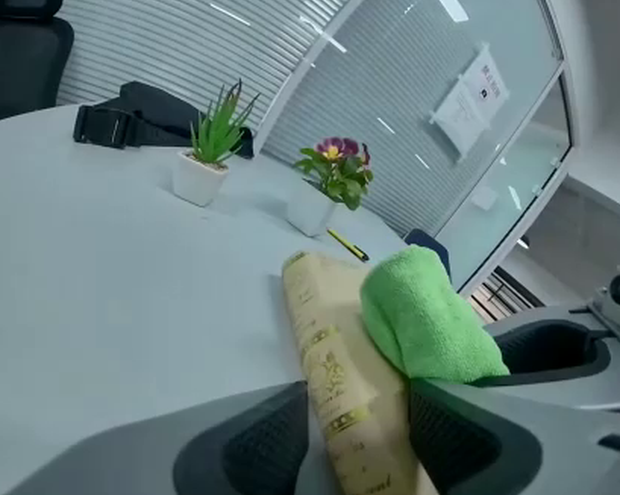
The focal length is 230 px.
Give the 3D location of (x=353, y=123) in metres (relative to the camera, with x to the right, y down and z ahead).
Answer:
(0.151, -0.471, 0.804)

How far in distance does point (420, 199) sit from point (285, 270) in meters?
1.088

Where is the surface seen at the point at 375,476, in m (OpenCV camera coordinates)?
(0.022, 0.091, 0.062)

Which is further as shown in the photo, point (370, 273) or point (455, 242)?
point (455, 242)

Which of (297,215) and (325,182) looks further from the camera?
(297,215)

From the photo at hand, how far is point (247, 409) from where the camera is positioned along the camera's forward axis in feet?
0.243

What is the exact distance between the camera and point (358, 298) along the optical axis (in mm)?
160

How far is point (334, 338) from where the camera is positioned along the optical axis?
119 millimetres

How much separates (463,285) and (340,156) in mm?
2018

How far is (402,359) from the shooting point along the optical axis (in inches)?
3.82

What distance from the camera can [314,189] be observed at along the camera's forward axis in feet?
1.032

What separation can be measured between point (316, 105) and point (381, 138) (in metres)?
0.294

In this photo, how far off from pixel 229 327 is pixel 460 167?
129.7cm

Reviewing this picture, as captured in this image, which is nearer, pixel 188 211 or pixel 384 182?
pixel 188 211

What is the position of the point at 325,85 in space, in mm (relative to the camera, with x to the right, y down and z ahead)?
(33, -556, 709)

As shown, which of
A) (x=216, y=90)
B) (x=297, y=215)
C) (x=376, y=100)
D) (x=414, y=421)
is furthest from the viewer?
(x=376, y=100)

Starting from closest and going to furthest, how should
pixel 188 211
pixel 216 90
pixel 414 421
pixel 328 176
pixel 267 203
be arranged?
pixel 414 421, pixel 188 211, pixel 328 176, pixel 267 203, pixel 216 90

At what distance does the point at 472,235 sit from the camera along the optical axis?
4.727 feet

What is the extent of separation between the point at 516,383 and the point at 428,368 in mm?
42

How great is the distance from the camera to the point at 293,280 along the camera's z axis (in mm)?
174

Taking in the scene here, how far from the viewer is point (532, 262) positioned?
308.9cm

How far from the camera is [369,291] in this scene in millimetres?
105

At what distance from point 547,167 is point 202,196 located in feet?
8.243
